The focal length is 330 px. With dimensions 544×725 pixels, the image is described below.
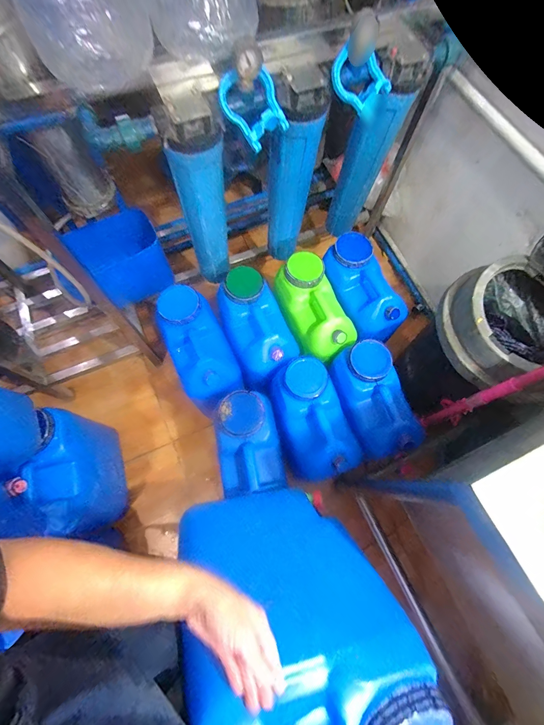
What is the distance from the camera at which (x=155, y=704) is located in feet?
0.834

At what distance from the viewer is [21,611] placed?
1.004 feet

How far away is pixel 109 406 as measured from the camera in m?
1.347

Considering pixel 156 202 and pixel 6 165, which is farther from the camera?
pixel 156 202

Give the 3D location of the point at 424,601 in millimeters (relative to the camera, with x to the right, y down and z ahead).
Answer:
(491, 770, 1057)

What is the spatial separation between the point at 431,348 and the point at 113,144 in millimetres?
1045

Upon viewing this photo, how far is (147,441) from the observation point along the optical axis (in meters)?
1.332

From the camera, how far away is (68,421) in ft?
3.166

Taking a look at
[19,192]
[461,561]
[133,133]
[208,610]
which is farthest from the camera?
[19,192]

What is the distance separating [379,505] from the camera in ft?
3.993

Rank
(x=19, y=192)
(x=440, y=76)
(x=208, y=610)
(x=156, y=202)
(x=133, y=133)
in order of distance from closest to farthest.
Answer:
(x=208, y=610) < (x=133, y=133) < (x=19, y=192) < (x=440, y=76) < (x=156, y=202)

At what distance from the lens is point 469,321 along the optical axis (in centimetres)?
80.4

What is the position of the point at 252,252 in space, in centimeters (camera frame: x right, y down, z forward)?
(-8.4, -47.2, 140.7)

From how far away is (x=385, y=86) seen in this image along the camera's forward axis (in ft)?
2.418

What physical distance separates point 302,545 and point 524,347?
0.772 metres

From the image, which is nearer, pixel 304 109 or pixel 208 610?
pixel 208 610

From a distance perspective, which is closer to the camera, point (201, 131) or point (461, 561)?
point (461, 561)

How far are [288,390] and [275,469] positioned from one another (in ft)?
0.712

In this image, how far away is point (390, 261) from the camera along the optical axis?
164.5cm

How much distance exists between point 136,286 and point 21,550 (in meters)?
1.027

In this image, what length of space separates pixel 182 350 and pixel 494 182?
1.148 metres

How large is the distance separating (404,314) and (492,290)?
252mm

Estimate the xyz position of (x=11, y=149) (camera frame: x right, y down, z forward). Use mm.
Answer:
(-538, -440, 677)
